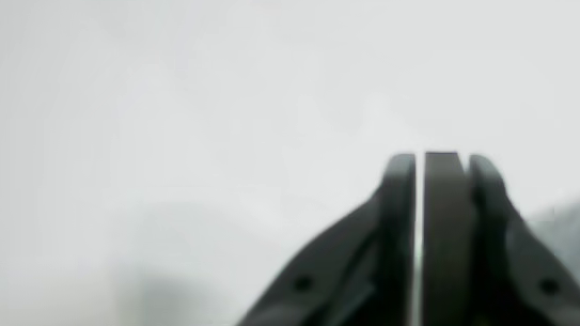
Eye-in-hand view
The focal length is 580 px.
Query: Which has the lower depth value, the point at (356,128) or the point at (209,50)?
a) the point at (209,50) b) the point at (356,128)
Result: b
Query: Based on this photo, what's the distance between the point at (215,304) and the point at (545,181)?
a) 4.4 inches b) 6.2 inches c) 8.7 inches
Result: a
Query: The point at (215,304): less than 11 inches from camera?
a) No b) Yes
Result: b
